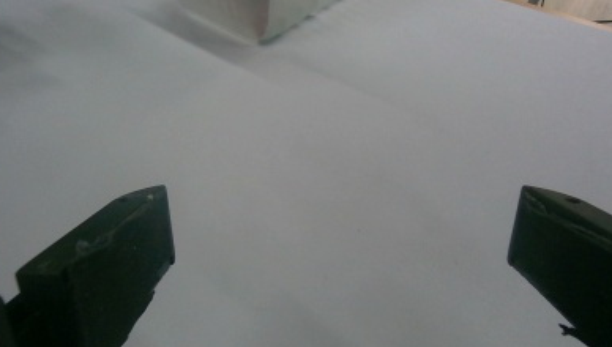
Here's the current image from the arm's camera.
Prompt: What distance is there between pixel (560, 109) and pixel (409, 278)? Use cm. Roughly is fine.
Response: Approximately 20 cm.

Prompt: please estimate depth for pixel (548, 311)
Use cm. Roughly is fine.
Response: 17 cm.

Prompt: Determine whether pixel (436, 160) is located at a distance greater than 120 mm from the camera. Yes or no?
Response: Yes

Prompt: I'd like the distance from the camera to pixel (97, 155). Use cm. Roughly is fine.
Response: It's about 24 cm away.

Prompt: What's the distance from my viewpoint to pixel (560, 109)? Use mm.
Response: Roughly 268 mm.

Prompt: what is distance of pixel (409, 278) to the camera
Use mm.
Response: 184 mm from the camera.

